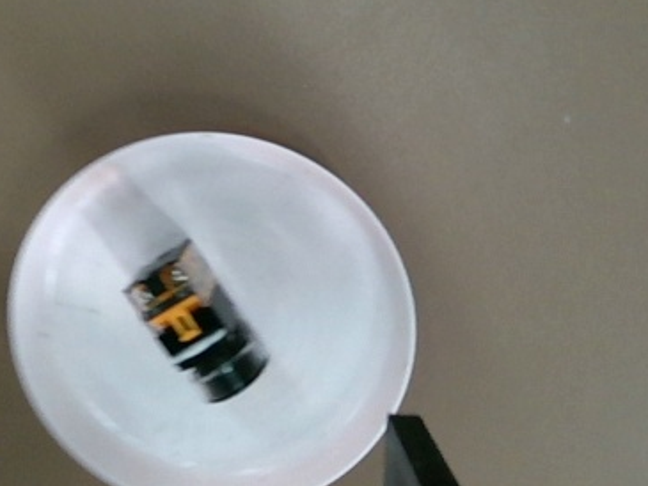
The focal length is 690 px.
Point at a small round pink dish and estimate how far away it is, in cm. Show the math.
Location: (87, 410)
Endpoints: (9, 324), (416, 324)
Size in pixels = 416 - 9 = 407 px
Physical size ~ 18.4 cm
Depth = focal length * physical size / size in pixels = 690 * 18.4 / 407 = 31.2 cm
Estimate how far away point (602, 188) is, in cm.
30.0
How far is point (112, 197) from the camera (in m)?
0.305
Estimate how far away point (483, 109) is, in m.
0.297
